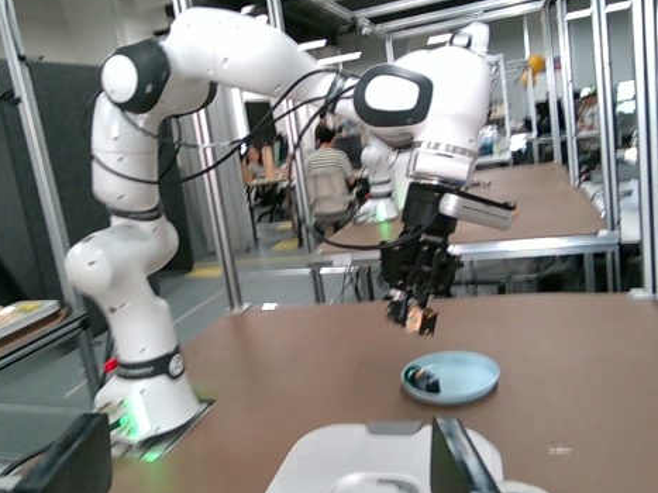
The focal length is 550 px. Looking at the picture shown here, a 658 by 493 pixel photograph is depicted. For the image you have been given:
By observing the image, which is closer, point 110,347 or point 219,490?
point 219,490

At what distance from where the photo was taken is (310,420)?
101.5cm

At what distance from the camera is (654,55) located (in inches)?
49.18

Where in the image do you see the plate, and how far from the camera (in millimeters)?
(450, 378), 1076 millimeters

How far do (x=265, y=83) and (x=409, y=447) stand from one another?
20.70 inches

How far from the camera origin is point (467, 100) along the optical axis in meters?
0.714

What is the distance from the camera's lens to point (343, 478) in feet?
1.897

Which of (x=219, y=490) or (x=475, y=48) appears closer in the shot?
(x=475, y=48)

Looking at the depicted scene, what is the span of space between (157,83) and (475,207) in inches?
18.74

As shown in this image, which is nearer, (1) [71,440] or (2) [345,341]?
(1) [71,440]

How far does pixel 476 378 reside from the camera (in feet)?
3.477

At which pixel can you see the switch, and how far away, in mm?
[413,316], 776 mm

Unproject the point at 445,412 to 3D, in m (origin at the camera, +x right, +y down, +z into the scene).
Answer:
(0.207, 0.293, 0.982)

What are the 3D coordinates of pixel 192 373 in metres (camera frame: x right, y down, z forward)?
(-0.327, 0.304, 1.304)

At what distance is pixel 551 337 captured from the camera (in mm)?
1225

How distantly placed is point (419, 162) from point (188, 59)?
36.7cm

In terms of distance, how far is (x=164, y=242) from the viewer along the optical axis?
3.244ft

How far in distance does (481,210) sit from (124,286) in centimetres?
59.7

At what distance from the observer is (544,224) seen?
2.301 metres
